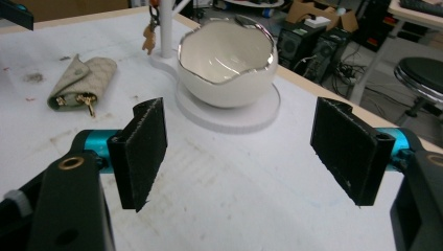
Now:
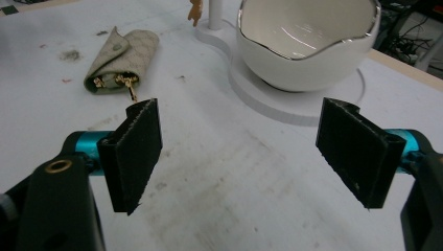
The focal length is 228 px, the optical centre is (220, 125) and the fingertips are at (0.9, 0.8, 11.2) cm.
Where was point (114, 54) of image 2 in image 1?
[76, 78]
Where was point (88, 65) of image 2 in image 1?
[51, 86]
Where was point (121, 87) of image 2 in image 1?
[81, 105]
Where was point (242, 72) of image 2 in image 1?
[185, 93]
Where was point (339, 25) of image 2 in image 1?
[255, 58]
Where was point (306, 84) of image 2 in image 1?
[229, 101]
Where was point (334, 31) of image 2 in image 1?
[253, 62]
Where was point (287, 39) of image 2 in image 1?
[220, 66]
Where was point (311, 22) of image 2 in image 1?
[238, 55]
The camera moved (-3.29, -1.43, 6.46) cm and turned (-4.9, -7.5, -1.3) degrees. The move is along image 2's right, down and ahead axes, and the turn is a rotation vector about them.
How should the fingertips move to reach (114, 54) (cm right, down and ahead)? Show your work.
In image 1: (76, 78)
Lens distortion: small
Corrected for the turn = (76, 78) rotated by (4.9, 7.5, 1.3) degrees = (114, 58)
Disparity in y = 58 − 54 = 4 px, too small to triangulate
Depth by eye ≈ 25.1 cm
Right of the camera ≈ -11.8 cm
Down from the camera ≈ -7.9 cm
From the fingertips = (right, down, depth) − fingertips = (-11.8, -7.9, 25.1) − (0.9, 0.8, 11.2) = (-12.7, -8.7, 13.9) cm
Between the fingers? no
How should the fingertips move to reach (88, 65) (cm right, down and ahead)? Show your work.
In image 1: (51, 86)
Lens distortion: small
Corrected for the turn = (51, 86) rotated by (4.9, 7.5, 1.3) degrees = (92, 66)
Disparity in x = 92 − 88 = 4 px, too small to triangulate
Depth by eye ≈ 29.1 cm
Right of the camera ≈ -17.1 cm
Down from the camera ≈ -7.8 cm
From the fingertips = (right, down, depth) − fingertips = (-17.1, -7.8, 29.1) − (0.9, 0.8, 11.2) = (-18.0, -8.6, 17.9) cm
Between the fingers? no
